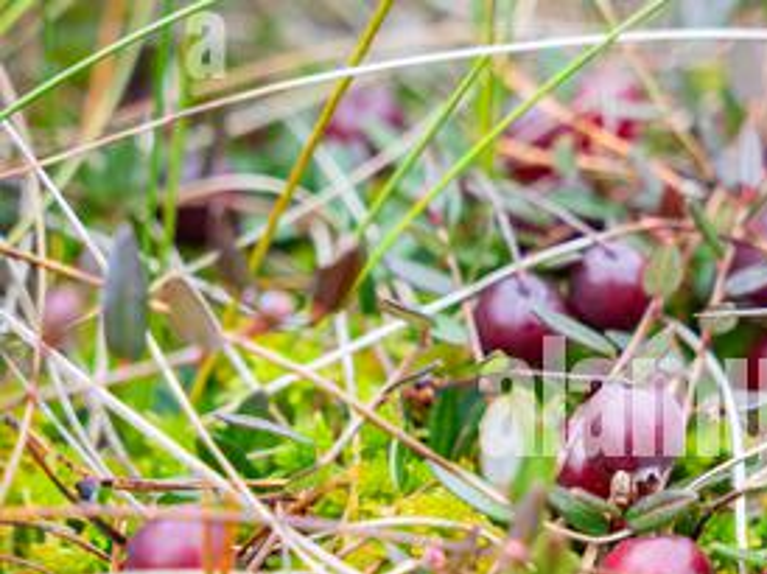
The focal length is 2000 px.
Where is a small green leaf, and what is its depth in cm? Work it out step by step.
Position in the image: (124, 298)
Edge pixels: (124, 225), (127, 359)
Apparent size = sqrt((127 - 124)^2 + (359 - 225)^2) = 134 px
True size ≈ 1.3 cm
Depth = focal length * true size / apparent size = 2000 * 1.3 / 134 = 19.4 cm
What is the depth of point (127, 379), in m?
0.231
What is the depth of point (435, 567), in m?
0.189
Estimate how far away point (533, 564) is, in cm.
18.2
